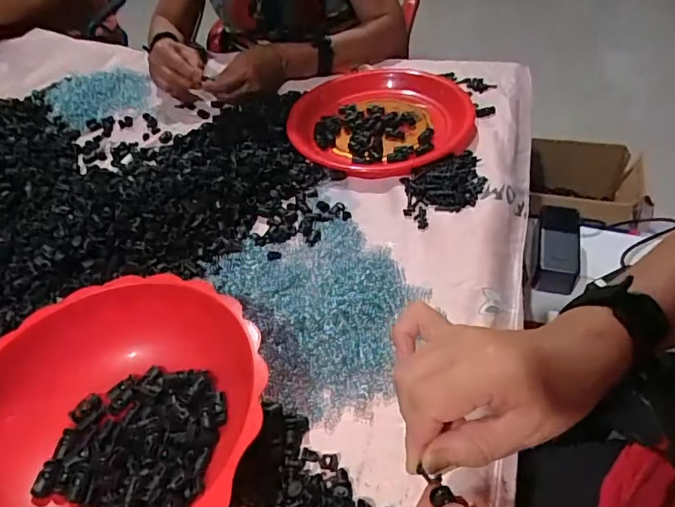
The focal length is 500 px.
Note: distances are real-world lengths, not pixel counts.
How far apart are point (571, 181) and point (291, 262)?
0.945 m

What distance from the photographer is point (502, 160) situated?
641 mm

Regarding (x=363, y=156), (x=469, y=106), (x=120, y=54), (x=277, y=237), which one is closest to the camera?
(x=277, y=237)

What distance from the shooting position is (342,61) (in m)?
0.896

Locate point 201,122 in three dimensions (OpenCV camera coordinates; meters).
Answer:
(-0.215, -0.208, 0.787)

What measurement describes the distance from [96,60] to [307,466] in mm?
1052

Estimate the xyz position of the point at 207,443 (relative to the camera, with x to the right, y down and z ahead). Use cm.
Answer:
(-10.2, 15.0, 39.0)

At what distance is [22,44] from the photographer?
3.521 feet

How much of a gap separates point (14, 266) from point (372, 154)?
1.507 feet

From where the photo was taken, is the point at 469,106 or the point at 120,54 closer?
the point at 469,106

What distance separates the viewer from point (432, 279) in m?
0.512

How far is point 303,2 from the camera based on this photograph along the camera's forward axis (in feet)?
2.995

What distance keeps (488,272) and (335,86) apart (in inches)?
17.09

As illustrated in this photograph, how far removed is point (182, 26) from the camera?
112.7 centimetres

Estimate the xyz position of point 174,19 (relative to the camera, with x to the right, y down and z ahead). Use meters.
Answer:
(-0.369, -0.530, 1.125)

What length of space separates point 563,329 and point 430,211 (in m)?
0.281

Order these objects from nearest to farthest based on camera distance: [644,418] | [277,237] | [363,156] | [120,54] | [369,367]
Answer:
[644,418]
[369,367]
[277,237]
[363,156]
[120,54]

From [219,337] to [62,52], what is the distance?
96.7 cm

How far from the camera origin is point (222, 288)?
1.722 ft

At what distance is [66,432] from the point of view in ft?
1.364

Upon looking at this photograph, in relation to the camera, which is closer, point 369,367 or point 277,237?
point 369,367

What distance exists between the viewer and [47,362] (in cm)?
42.8

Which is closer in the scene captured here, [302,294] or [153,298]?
[153,298]
